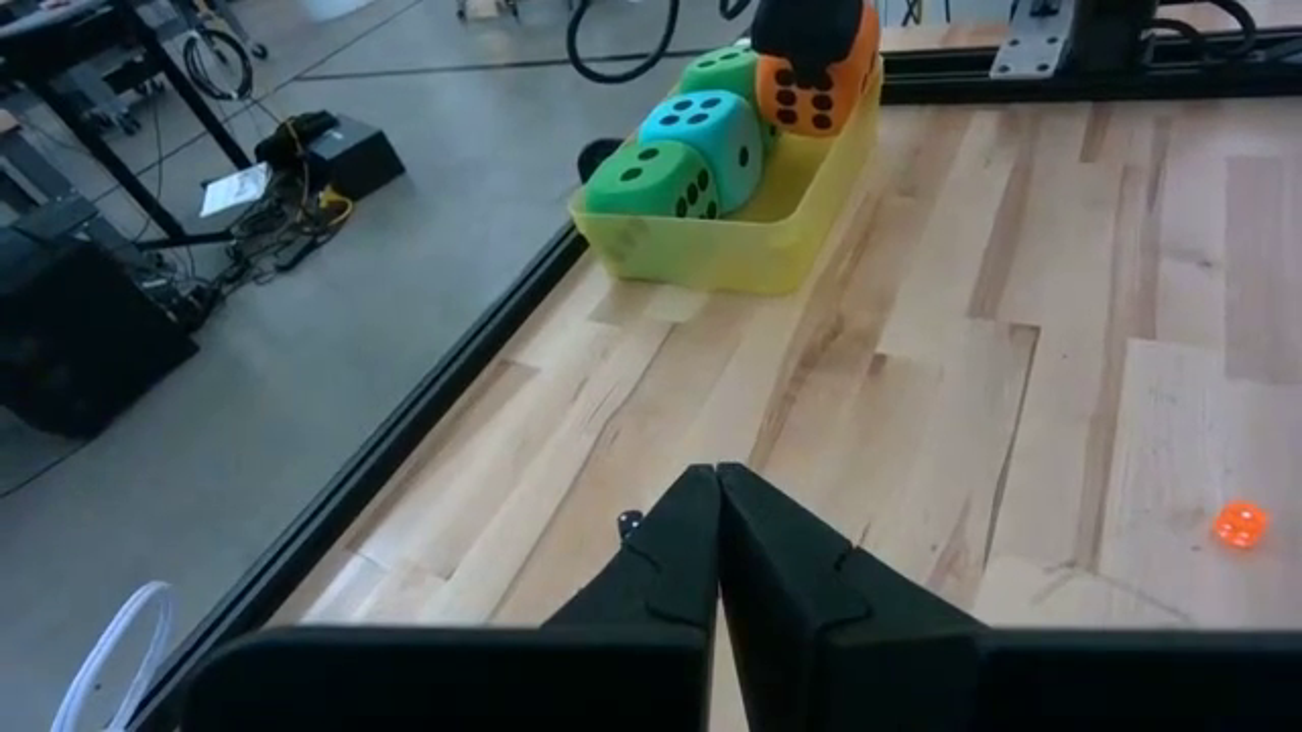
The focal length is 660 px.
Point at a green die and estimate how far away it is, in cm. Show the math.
Position in the image: (654, 181)
Opposite edges: (593, 175), (713, 181)
Size in pixels = √((713 − 593)² + (181 − 175)²) = 120 px
True size ≈ 9.1 cm
Depth = focal length × true size ÷ size in pixels = 660 × 9.1 ÷ 120 = 50.0 cm
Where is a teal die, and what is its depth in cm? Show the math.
Position in the image: (702, 120)
Opposite edges: (667, 100), (760, 179)
Size in pixels = √((760 − 667)² + (179 − 100)²) = 122 px
True size ≈ 10.3 cm
Depth = focal length × true size ÷ size in pixels = 660 × 10.3 ÷ 122 = 55.7 cm
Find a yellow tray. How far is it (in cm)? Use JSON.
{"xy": [747, 253], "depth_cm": 45.7}
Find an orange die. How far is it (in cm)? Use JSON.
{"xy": [1241, 525], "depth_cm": 27.9}
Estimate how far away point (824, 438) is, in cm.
37.9
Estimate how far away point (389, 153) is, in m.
3.022
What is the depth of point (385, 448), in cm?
44.9
